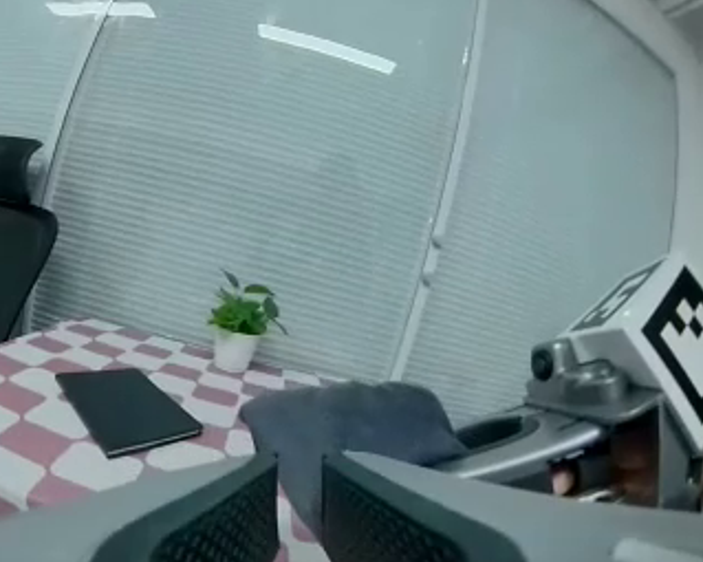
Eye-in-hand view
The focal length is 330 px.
[request] Would you say the spot at (67, 422) is behind the spot at (106, 331), depth-wise, from the camera's view?
[reply] no
[request] What's the depth of the spot at (333, 503) in this frame? No need to be exact. Tell me briefly.
[reply] 4 in from the camera.
[request] What depth would a depth sensor at the camera report for the spot at (435, 360)? No need to be exact. Tell me briefly.
[reply] Approximately 37 in.
[request] Can you tell if the spot at (371, 29) is more than 10 in away from the camera?
[reply] yes
[request] Estimate depth: the spot at (439, 53). No need to be exact. Tell me briefly.
[reply] The spot at (439, 53) sits about 35 in away.
[request] Camera distance of the spot at (461, 73)? No need to be exact. Tell me briefly.
[reply] About 36 in.
